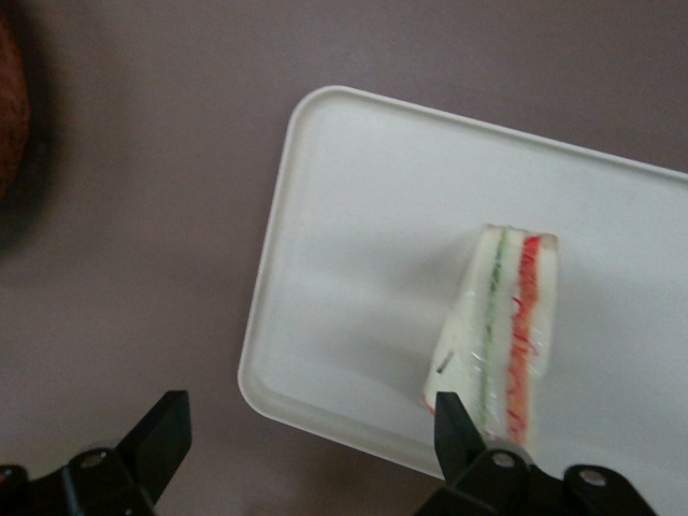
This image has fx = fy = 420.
### If I drew a straight line from the sandwich located at (x=499, y=324) to the tray located at (x=354, y=214), how long would it be? (in centimeters) Use a full sentence.
distance from the sandwich located at (x=499, y=324) to the tray located at (x=354, y=214) is roughly 12.9 cm

### Identify whichever of the sandwich located at (x=499, y=324) and point (x=602, y=384) lies farther from the camera. Use a full sentence.
Of the sandwich located at (x=499, y=324) and point (x=602, y=384), the more distant from the viewpoint is point (x=602, y=384).

### So how far away from us is the tray located at (x=354, y=214) in this picture? (in centimeters) Use a full sentence.
Seen from the camera, the tray located at (x=354, y=214) lies at a depth of 30.7 cm.

### What distance separates point (x=128, y=425) from the camera? (in centimeters) Tell me briefly.
The camera sees point (x=128, y=425) at a depth of 39.8 cm.

### Which is the more faraway one, point (x=491, y=185) or point (x=400, y=403)? Use a full sentence.
Checking point (x=491, y=185) against point (x=400, y=403), the farther from the camera turns out to be point (x=400, y=403).

### ok so point (x=217, y=186) and point (x=498, y=345), which one is further away from the camera in this shot
Use a full sentence.
Between point (x=498, y=345) and point (x=217, y=186), the one that lies farther from the camera is point (x=217, y=186).

### So how far is point (x=602, y=384) from point (x=498, y=345)? (in centimeters) Use a full sentence.
The real-world distance between point (x=602, y=384) and point (x=498, y=345) is approximately 12.8 cm.

### Is point (x=402, y=214) less than 20 cm from the camera?
no

